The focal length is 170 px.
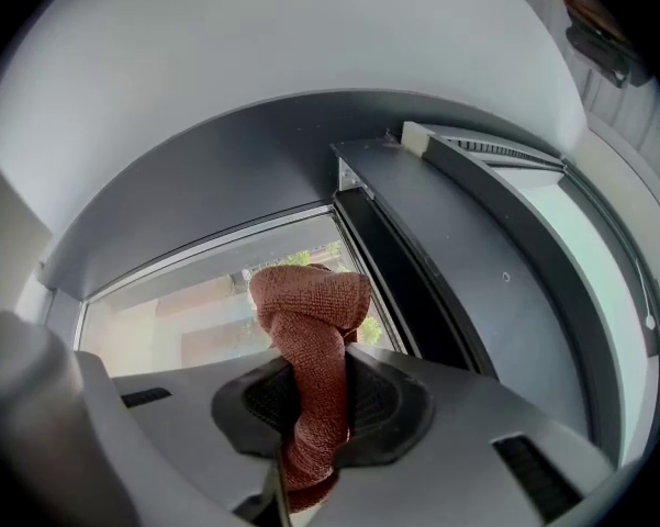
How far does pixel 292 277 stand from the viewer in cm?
9.3

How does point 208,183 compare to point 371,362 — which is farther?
point 208,183

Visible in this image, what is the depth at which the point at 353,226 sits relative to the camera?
16.2 cm

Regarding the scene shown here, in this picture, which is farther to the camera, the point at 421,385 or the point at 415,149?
the point at 415,149

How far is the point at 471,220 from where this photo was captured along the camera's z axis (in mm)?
81

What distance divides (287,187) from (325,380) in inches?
6.82

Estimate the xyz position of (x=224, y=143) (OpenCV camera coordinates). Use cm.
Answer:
(-8.9, -10.2, 10.7)

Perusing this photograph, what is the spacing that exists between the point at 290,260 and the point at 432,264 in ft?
0.503

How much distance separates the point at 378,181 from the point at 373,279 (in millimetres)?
79

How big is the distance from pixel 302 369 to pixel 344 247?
0.459ft

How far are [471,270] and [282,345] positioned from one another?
10.0 cm

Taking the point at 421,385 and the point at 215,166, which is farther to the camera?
the point at 215,166

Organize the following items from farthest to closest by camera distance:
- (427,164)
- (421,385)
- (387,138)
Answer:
1. (387,138)
2. (427,164)
3. (421,385)

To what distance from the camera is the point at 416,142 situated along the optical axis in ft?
0.402

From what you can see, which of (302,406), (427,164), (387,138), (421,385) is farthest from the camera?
(387,138)

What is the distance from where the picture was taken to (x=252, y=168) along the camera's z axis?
0.136m

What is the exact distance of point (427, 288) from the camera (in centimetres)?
11.8

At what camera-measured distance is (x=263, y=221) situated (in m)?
0.189

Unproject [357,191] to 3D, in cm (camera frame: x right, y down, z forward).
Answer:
(3.2, -8.4, 18.4)

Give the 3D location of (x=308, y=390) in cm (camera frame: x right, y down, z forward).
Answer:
(-1.1, 6.8, 7.6)

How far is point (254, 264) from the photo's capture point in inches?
7.54

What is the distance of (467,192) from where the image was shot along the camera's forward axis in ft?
0.310

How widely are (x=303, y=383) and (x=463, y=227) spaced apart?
0.122 metres
